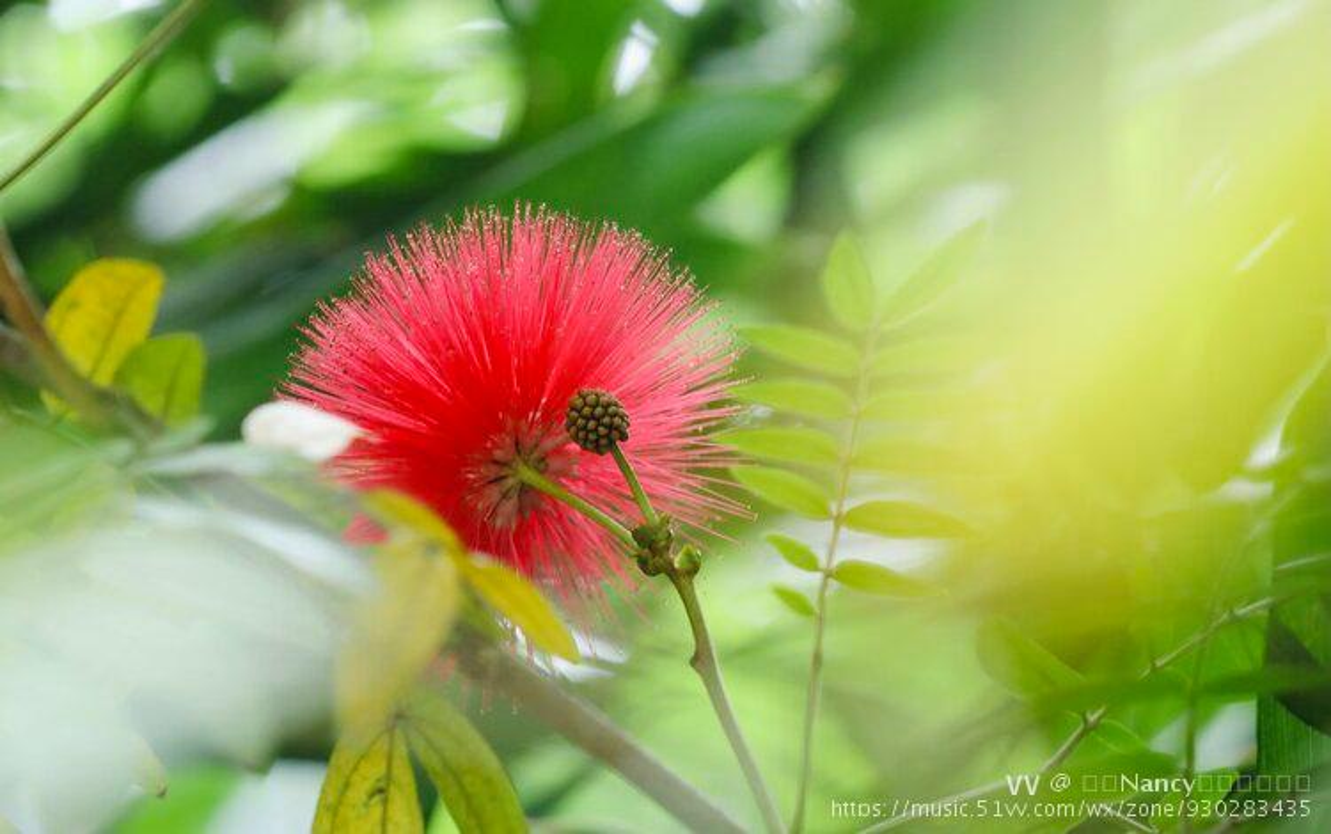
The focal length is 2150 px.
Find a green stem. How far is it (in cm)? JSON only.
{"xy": [574, 503], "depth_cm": 34.1}
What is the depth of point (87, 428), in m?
0.345
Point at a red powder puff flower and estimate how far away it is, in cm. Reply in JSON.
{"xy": [515, 377], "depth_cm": 36.2}
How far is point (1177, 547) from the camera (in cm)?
39.3
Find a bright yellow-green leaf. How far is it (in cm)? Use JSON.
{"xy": [396, 632], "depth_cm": 28.9}
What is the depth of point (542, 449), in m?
0.364
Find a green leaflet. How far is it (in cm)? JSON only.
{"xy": [904, 520], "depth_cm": 36.8}
